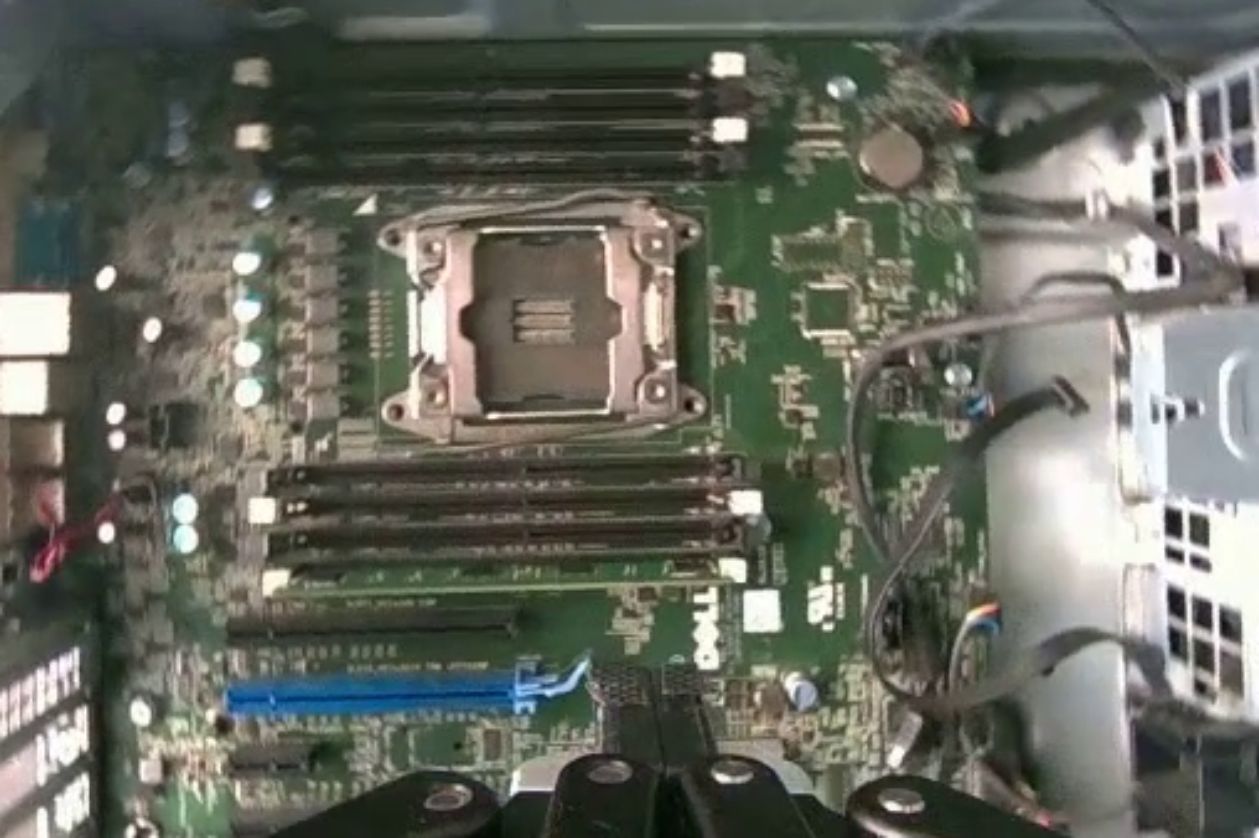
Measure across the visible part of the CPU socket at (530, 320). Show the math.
Actual size: about 8.4 cm
Edges: (412, 324), (675, 317)
Size in pixels = sqrt((675 - 412)^2 + (324 - 317)^2) = 263 px
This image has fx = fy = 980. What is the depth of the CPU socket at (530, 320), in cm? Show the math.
Depth = focal length * actual size / size in pixels = 980 * 8.4 / 263 = 31.3 cm
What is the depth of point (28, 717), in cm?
26.7
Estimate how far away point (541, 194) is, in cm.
31.7
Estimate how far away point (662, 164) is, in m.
0.314
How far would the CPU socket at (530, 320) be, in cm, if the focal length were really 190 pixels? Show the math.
Depth = focal length * actual size / size in pixels = 190 * 8.4 / 263 = 6.1 cm
